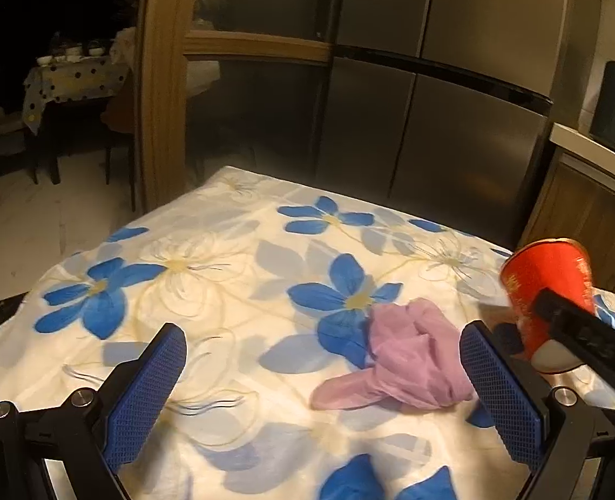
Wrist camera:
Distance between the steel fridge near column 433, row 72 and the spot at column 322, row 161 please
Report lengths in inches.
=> 20.4 inches
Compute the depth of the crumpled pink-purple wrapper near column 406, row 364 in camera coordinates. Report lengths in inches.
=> 6.6 inches
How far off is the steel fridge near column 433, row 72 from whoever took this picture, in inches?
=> 28.1 inches
